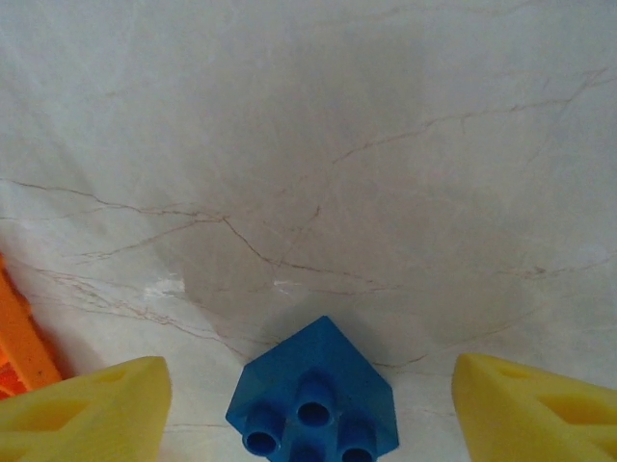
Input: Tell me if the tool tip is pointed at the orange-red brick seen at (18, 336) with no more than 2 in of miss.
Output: no
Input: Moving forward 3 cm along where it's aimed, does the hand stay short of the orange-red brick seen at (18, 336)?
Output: no
